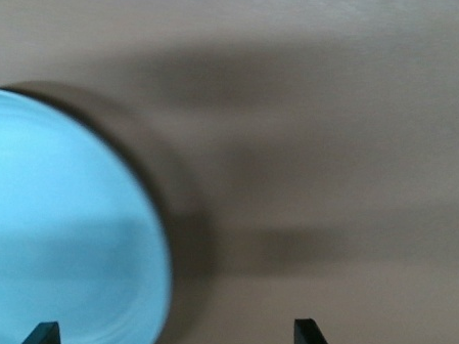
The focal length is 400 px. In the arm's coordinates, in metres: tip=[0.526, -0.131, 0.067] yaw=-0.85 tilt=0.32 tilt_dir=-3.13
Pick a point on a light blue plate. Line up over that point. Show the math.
Light blue plate: at (14, 224)
Going straight down, the gripper lands at: (211, 241)
Error right in the image ≈ -0.128 m
Error up in the image ≈ 0.000 m
Image right, in the arm's axes = (cos(yaw), sin(yaw)) = (cos(-0.85), sin(-0.85)) = (0.660, -0.751)
Image up, in the arm's axes = (-sin(yaw), cos(yaw)) = (0.751, 0.660)
Move = error right × image right + error up × image up = -0.128 × (0.660, -0.751) + 0.000 × (0.751, 0.660) = (-0.084, 0.096) m
Goal = tip + move = (0.526, -0.131) + (-0.084, 0.096) = (0.442, -0.035) m
Length of the move = √((-0.084)² + 0.096²) = 0.128 m
Lined up before moving (within 0.02 m)? 0.128 ≥ 0.02, so no
